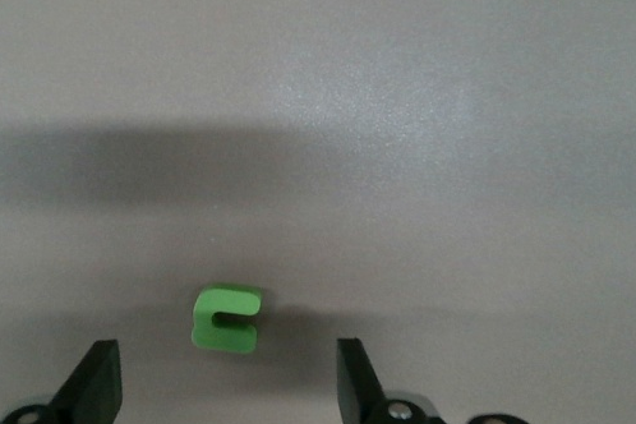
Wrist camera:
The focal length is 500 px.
Compute the distance between the fingertips and the lone green letter seen at (x=207, y=321).
Answer:
approximately 1.7 centimeters
